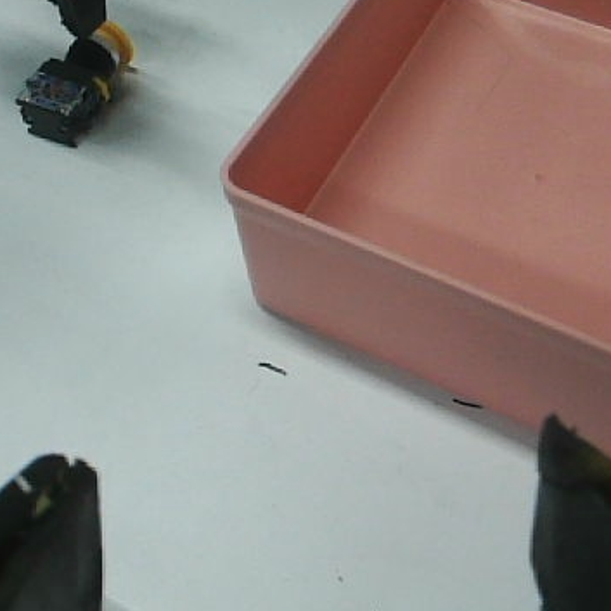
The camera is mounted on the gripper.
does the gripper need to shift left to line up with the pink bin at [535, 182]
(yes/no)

No

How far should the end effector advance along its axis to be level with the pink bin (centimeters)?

38.6 cm

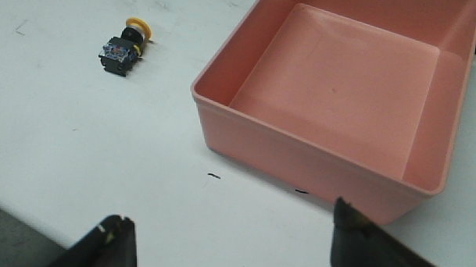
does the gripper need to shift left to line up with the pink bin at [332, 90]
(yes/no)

No

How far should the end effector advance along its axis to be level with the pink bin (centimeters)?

38.9 cm

